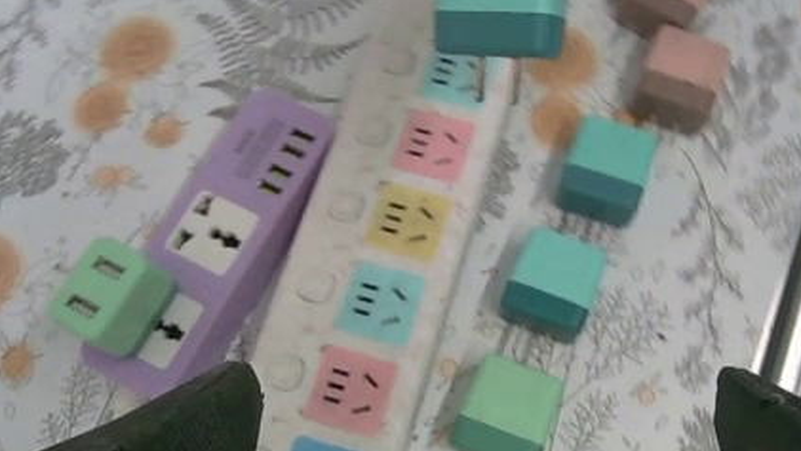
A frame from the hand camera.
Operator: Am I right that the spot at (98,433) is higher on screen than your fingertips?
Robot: No.
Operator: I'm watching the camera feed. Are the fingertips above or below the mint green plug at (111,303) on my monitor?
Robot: Below.
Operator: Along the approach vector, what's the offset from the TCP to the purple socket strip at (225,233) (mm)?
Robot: 163 millimetres.
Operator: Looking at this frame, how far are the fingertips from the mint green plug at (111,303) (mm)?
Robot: 206 millimetres.
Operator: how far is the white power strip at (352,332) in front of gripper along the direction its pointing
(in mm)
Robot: 120 millimetres.
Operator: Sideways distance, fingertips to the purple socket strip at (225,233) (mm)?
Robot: Left by 123 millimetres.
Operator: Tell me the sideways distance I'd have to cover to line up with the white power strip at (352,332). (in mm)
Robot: Left by 60 millimetres.
